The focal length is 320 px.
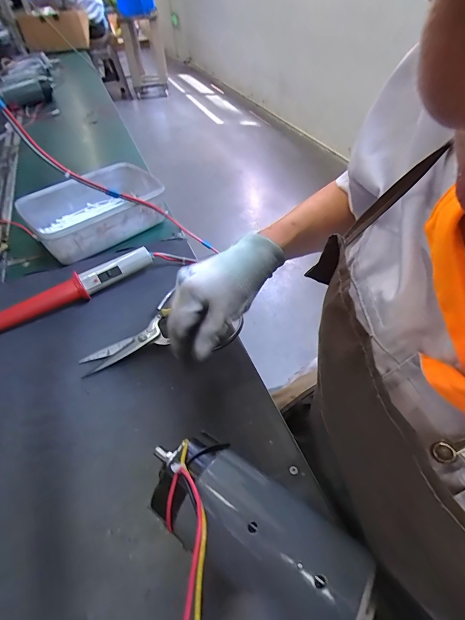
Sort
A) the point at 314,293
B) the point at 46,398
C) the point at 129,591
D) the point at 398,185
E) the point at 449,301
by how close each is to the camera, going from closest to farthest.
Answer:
the point at 449,301, the point at 398,185, the point at 129,591, the point at 46,398, the point at 314,293

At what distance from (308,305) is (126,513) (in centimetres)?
108.6

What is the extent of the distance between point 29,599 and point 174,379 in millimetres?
213

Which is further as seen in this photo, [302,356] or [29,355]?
[302,356]

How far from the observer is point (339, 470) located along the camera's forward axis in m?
0.242

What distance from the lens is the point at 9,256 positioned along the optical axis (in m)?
0.573

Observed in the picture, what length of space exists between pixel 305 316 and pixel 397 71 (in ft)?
3.625

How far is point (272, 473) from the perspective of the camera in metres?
0.313

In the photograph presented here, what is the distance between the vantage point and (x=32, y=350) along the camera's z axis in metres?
0.425

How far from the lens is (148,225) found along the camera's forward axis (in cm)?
59.6

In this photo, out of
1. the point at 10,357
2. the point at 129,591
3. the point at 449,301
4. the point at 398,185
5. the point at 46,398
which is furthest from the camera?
the point at 10,357

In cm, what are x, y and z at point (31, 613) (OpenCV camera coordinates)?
(-15.6, 23.5, 25.1)

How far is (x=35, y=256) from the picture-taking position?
0.570m

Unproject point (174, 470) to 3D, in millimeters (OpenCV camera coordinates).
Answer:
(-43, 119, 240)

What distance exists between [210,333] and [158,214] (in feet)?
1.176

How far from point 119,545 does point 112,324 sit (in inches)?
10.82

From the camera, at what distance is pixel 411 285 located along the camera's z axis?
0.587ft

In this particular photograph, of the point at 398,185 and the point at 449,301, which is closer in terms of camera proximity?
the point at 449,301

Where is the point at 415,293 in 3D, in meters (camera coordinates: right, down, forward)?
(0.101, -0.009, 0.178)

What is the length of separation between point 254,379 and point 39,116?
4.666 ft

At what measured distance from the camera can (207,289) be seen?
302 millimetres

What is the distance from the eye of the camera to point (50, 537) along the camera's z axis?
0.281 meters

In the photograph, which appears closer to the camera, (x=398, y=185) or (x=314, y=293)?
(x=398, y=185)
